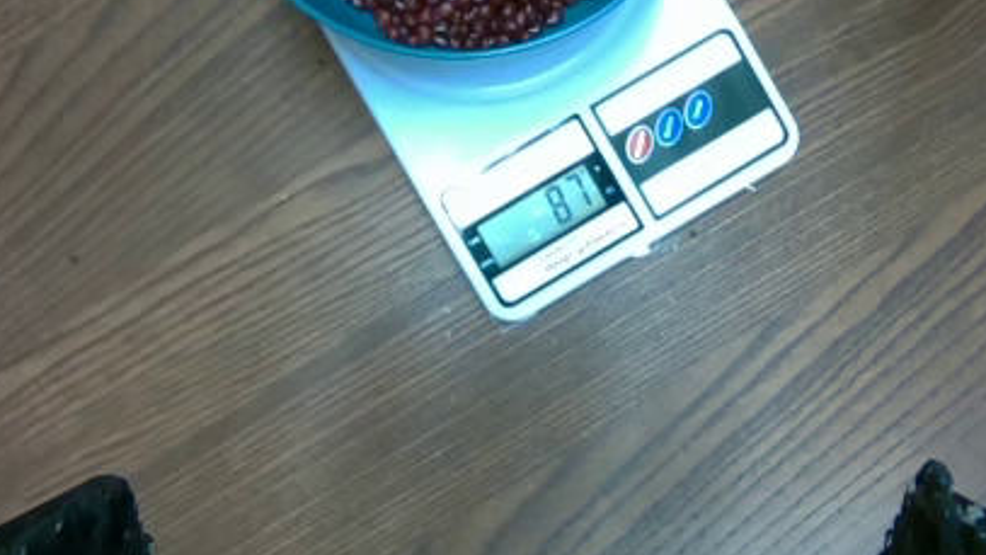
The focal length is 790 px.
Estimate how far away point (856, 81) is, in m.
0.352
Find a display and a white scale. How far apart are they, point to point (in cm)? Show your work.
Display: pixel (563, 202), depth: about 33.2 cm
White scale: pixel (572, 144), depth: about 33.1 cm
Offset across the image: about 2.5 cm
Depth offset = 33.2 - 33.1 = 0.1 cm
Distance = sqrt(offset across the image^2 + depth offset^2) = sqrt(2.5^2 + 0.1^2) = 2.5 cm
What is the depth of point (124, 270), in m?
0.348
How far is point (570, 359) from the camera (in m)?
0.344
